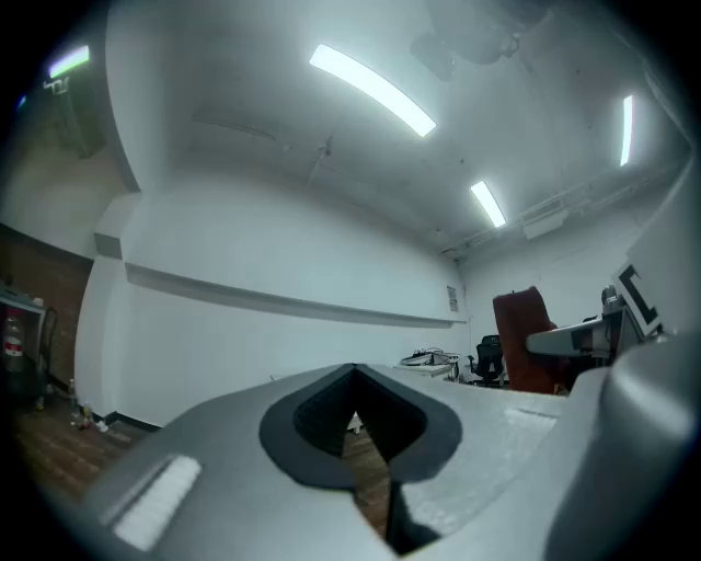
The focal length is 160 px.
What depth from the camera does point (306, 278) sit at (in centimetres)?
157.9

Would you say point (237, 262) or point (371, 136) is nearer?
point (237, 262)

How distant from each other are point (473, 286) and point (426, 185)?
2.616 m

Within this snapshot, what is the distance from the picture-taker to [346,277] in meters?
1.842

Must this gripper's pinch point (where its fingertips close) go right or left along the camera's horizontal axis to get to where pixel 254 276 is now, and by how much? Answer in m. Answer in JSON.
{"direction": "left", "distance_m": 0.855}

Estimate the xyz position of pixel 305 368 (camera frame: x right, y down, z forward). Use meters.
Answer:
(-0.444, 0.839, 1.423)

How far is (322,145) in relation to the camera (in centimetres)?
133.9

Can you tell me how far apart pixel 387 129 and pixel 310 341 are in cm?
247.5

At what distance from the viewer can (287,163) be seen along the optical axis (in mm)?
1680

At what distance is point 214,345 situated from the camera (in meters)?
1.081

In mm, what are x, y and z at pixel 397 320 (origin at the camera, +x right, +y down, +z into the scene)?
(639, 568, 2251)

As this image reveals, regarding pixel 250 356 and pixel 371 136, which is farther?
pixel 371 136

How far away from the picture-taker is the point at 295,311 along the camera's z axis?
5.099 feet

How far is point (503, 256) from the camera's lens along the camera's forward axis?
2.843 meters

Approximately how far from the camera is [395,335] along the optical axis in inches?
84.72

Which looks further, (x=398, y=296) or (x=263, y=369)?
(x=398, y=296)

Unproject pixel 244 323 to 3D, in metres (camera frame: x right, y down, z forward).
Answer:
(-0.938, 0.381, 1.274)

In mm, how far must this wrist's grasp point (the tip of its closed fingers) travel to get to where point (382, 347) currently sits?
2069

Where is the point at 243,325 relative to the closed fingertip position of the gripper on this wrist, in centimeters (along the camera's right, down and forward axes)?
(-95.3, 34.6, 115.4)

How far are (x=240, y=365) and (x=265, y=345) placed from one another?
10.92 inches

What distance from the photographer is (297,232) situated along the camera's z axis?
1.680 meters

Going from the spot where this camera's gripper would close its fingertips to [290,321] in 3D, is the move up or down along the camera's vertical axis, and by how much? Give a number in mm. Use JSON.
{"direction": "down", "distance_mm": 343}

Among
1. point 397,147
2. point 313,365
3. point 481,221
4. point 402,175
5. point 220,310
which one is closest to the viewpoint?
point 220,310

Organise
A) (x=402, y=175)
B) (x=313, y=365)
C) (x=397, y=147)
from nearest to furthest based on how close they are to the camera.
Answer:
(x=313, y=365) < (x=397, y=147) < (x=402, y=175)

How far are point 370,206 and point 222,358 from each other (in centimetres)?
260.4

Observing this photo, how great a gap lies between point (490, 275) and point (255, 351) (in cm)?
438.6

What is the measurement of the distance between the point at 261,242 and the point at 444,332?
3.270 m
